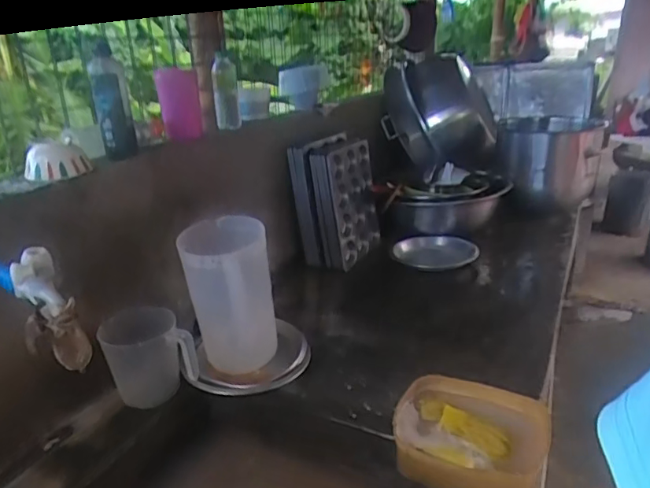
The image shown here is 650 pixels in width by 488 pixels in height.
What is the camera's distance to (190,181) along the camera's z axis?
3.656 ft

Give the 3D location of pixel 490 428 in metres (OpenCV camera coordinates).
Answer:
(0.232, 0.258, 0.723)

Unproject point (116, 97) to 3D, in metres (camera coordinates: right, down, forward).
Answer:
(-0.357, -0.250, 0.885)

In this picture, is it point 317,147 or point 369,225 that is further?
point 369,225

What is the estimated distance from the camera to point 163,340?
2.780ft

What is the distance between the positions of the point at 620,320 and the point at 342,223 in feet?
6.262

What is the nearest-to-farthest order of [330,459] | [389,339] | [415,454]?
[415,454], [330,459], [389,339]

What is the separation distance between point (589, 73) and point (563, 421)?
4.677ft

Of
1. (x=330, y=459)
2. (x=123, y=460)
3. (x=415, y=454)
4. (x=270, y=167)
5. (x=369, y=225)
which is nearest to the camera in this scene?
(x=415, y=454)

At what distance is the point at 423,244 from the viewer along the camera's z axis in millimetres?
1488

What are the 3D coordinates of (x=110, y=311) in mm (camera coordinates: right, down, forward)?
(-372, 117, 896)

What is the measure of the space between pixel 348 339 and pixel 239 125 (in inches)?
22.34

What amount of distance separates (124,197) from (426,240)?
33.80 inches

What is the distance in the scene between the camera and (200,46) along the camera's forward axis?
4.106 feet

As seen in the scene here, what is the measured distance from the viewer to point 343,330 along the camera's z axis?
109.3cm

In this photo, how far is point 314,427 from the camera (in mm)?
859

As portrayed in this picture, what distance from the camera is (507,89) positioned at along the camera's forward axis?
2.152 meters

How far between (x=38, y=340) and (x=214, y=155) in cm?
74.6

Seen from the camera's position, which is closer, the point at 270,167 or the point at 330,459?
the point at 330,459

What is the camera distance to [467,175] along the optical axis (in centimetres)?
166.2

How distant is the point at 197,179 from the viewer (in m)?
1.137

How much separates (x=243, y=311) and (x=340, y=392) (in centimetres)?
21.9
